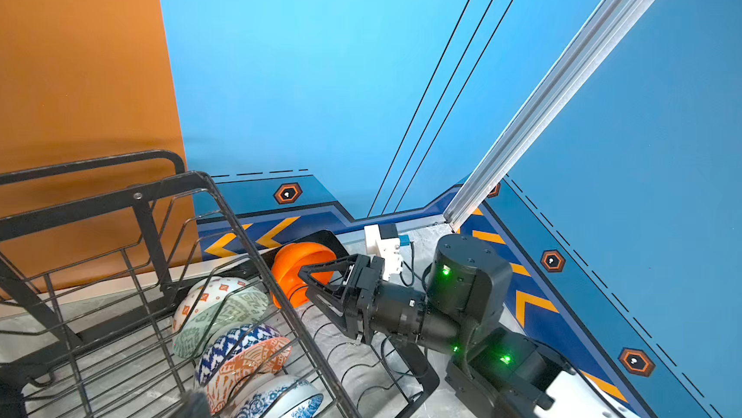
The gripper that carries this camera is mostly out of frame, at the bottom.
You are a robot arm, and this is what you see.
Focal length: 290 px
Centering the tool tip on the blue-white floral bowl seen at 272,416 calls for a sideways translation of 75mm to the left.
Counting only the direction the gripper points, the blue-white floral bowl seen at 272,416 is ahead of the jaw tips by 119mm.
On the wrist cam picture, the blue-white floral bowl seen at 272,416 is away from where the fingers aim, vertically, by 174mm down.
